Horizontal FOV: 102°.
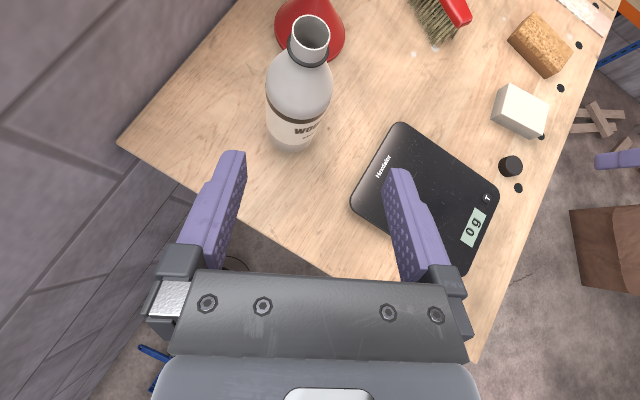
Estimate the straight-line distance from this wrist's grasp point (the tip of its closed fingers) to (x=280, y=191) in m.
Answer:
0.255

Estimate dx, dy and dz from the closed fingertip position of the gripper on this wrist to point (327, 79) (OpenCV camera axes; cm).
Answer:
(0.8, -10.1, 11.8)

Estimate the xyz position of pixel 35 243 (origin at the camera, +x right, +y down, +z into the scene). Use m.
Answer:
(-0.359, 0.055, 0.328)

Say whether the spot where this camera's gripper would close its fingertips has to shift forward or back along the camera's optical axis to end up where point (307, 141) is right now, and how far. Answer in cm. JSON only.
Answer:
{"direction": "forward", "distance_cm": 22.8}

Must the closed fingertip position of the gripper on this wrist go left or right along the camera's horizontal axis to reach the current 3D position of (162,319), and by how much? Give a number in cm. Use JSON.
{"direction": "left", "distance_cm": 4.0}

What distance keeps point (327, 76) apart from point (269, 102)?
6.7 cm

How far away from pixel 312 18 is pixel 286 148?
18.1 centimetres

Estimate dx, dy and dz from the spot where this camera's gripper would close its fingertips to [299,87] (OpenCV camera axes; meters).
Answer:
(-0.018, -0.088, 0.107)

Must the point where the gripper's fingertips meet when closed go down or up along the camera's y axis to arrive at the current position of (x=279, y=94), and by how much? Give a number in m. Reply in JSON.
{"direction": "up", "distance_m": 0.087}

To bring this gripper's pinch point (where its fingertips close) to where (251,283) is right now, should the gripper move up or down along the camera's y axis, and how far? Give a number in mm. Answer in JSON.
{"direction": "down", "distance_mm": 35}

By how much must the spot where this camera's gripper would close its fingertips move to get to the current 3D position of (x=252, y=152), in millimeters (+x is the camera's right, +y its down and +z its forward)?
(-97, -55, 248)

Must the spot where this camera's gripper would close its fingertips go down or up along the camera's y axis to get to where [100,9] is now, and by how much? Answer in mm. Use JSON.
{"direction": "up", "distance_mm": 160}

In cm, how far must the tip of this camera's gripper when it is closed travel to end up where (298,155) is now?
26.8

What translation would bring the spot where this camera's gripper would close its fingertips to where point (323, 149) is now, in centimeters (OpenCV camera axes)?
(0.6, -6.4, 27.0)

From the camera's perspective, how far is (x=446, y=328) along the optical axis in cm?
6.6

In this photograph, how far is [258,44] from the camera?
1.316 ft

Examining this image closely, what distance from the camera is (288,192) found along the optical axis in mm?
380

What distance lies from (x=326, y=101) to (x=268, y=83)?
59 millimetres

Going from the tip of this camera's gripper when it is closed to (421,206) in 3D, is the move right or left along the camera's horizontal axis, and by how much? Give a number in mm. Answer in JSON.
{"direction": "right", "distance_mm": 44}

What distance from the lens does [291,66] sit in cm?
22.5
